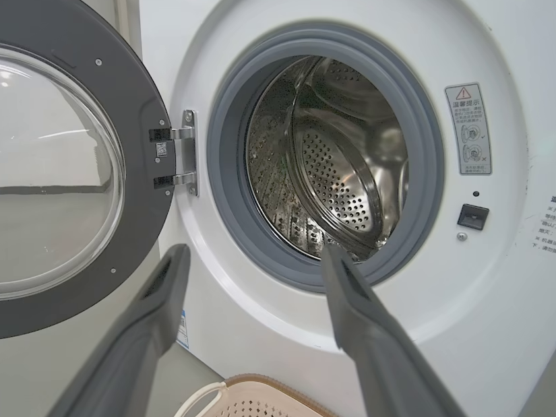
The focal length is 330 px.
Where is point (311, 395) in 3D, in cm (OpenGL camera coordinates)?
(5.0, -28.7, -49.4)

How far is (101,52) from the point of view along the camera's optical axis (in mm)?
405

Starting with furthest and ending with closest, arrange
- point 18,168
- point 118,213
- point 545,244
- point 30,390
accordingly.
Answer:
point 30,390 → point 118,213 → point 18,168 → point 545,244

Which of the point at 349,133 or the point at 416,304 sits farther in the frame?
the point at 349,133

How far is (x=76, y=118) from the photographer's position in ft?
1.309

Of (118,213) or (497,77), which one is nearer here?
(497,77)

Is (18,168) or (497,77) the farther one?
(18,168)

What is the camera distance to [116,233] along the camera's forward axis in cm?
47.3

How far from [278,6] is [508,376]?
461mm

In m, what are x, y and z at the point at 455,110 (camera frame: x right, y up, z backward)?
(0.159, 0.089, -0.320)

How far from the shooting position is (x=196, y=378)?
2.176ft

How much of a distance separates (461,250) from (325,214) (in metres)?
0.487

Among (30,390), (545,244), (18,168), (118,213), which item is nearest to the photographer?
(545,244)

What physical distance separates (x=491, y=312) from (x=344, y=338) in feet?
1.010

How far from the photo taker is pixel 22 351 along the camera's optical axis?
679 mm

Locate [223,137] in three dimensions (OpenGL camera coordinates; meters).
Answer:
(-0.086, 0.109, -0.506)

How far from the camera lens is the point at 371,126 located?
733 millimetres

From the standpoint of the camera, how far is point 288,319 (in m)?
0.505

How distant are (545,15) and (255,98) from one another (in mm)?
344

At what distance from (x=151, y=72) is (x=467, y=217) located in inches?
19.26

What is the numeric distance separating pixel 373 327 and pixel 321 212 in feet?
2.495

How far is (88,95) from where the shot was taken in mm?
405

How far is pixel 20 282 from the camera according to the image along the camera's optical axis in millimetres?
406
